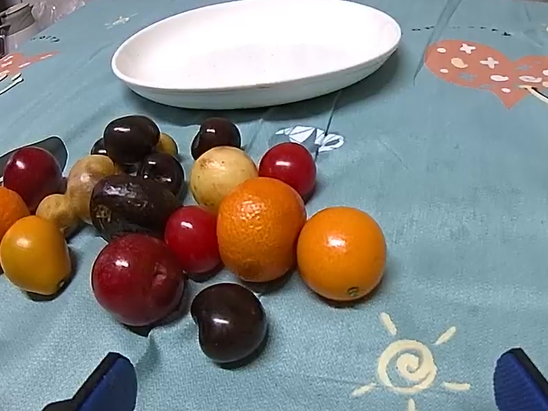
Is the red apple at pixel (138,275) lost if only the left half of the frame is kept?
no

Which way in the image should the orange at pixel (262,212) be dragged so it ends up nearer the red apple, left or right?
left

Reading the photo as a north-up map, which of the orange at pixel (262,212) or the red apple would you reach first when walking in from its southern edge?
the red apple

